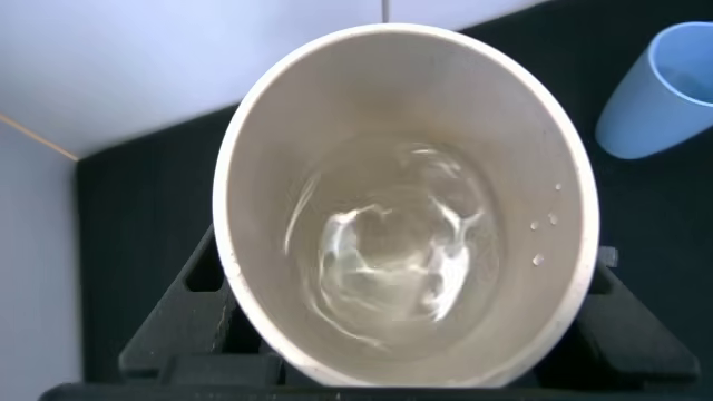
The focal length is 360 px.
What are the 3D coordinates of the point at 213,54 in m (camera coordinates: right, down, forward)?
(-0.137, -0.146, 0.361)

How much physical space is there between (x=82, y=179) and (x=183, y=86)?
0.163 meters

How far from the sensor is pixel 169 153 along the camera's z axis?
41.0cm

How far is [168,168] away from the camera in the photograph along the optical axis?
40.2 centimetres

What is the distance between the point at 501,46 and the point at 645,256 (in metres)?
0.254

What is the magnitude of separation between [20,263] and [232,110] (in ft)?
0.811

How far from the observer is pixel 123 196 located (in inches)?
15.53

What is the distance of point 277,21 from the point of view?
1.141 ft

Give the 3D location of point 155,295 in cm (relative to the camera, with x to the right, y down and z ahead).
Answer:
(-18.9, 9.4, 34.8)

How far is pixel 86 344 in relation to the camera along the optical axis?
336 mm

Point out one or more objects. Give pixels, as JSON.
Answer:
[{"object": "cup", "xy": [407, 201]}]

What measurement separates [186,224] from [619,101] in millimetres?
420

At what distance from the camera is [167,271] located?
14.01 inches

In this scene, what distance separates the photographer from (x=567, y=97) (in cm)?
36.9

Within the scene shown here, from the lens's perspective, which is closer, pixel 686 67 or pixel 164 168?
pixel 686 67

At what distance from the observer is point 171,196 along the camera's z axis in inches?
15.28

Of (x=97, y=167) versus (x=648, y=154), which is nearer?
(x=648, y=154)

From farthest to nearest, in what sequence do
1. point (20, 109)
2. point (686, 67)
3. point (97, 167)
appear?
1. point (97, 167)
2. point (20, 109)
3. point (686, 67)
